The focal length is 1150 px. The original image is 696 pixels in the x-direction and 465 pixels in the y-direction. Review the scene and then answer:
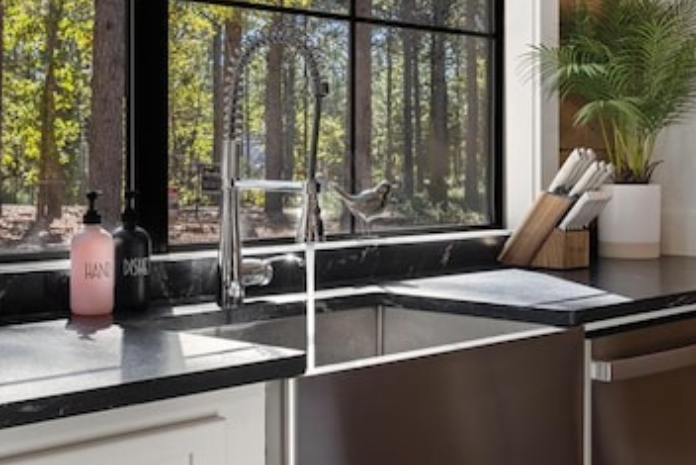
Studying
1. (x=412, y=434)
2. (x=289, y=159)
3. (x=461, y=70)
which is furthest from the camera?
(x=461, y=70)

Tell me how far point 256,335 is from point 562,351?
1.68 ft

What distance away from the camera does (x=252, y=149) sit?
2301 millimetres

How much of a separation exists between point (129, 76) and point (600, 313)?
0.92 m

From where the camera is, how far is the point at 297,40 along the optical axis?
2.04 metres

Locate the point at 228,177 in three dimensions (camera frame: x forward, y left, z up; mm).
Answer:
(1978, 207, 96)

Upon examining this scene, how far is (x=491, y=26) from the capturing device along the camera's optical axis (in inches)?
113

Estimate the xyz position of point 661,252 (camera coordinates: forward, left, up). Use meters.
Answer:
(3.02, -0.82, -0.05)

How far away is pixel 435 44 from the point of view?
272 centimetres

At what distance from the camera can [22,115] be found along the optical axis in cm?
191

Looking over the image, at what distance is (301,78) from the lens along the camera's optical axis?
2381mm

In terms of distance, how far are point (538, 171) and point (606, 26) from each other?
1.34 feet

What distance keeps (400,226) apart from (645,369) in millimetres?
776

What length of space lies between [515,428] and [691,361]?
54 cm

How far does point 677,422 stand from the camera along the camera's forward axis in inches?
84.2

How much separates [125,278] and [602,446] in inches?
33.2

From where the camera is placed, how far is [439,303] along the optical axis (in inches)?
82.0

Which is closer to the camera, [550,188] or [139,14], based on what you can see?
[139,14]

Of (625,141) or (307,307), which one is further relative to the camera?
(625,141)

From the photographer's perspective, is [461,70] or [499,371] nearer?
[499,371]

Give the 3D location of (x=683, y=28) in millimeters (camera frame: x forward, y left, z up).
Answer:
(2830, -826, 503)

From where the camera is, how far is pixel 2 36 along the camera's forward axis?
6.15 feet

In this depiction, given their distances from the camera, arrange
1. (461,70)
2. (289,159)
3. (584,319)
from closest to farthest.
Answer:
(584,319), (289,159), (461,70)
